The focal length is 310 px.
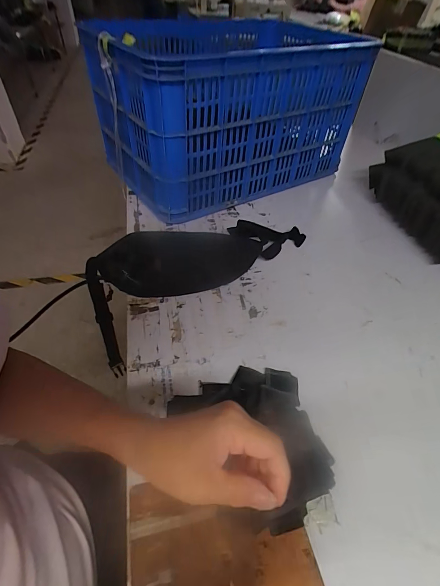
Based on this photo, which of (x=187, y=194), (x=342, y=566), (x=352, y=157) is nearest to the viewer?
(x=342, y=566)

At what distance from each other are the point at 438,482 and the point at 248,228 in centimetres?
49.1

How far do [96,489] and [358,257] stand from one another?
65.2 centimetres

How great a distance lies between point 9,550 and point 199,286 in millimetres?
400

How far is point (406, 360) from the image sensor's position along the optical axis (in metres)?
0.489

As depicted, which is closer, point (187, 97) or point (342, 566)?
point (342, 566)

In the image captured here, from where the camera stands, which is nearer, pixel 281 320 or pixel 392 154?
pixel 281 320

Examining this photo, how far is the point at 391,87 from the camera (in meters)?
1.075

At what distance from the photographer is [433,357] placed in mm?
498

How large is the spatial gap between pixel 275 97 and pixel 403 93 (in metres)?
0.679

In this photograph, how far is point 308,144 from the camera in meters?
0.796

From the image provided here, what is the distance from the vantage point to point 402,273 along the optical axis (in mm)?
640

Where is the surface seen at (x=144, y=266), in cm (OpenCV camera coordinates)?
(-12.5, -4.4, 52.1)

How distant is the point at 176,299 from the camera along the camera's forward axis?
56.6 centimetres

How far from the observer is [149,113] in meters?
0.607

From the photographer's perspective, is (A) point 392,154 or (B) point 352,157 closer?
(A) point 392,154

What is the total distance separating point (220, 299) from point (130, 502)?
0.328m

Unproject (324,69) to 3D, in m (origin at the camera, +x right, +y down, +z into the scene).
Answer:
(0.220, -0.473, 0.661)

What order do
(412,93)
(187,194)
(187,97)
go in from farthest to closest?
(412,93), (187,194), (187,97)

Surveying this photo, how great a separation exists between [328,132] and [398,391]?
66.9cm

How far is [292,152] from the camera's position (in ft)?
2.593

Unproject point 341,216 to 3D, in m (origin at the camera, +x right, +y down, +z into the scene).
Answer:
(0.311, -0.195, 0.805)

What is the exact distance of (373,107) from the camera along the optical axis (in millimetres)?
1136
